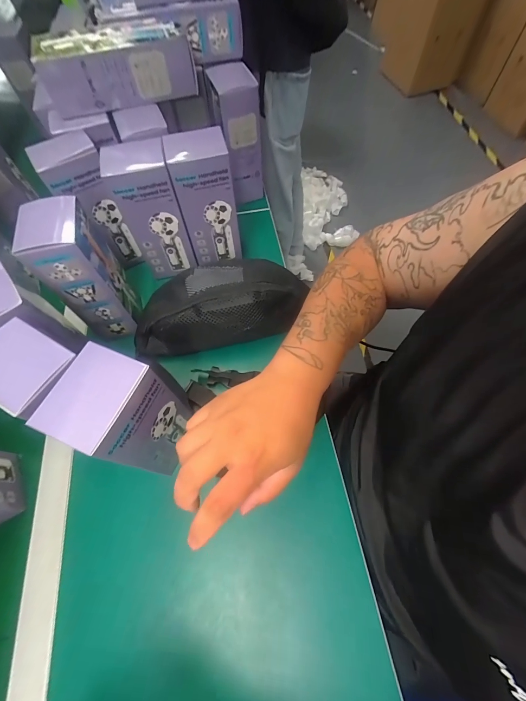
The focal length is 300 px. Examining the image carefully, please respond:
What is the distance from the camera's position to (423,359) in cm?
27.5

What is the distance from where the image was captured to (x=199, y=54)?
476mm

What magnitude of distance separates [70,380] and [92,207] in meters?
0.32

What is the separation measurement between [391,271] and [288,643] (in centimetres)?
42.2

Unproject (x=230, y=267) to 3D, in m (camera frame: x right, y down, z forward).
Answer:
(-0.050, -0.127, 0.466)

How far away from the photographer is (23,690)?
0.956ft

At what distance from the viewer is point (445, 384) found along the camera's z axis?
250 mm

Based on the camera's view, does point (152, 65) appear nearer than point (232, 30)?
Yes

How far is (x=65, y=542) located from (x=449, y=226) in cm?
55.5

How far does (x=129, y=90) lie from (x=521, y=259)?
509mm

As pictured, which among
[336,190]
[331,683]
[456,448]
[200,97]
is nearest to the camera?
[456,448]

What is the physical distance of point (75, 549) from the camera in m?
0.38

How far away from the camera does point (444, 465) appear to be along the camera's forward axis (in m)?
0.24

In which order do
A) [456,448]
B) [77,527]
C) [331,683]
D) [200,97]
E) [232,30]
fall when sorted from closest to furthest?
[456,448]
[331,683]
[77,527]
[232,30]
[200,97]

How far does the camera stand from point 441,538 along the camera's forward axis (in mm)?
241

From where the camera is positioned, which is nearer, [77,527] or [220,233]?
[77,527]

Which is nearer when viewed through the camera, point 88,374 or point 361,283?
point 88,374

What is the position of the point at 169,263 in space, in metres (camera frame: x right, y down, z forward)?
(-0.158, -0.148, 0.512)

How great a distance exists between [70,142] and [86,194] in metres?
0.07

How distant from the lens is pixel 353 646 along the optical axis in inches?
12.63

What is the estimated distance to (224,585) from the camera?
34.4cm

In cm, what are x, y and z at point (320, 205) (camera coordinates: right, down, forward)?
(31.2, -78.6, 163.4)

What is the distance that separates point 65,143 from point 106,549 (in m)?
0.54
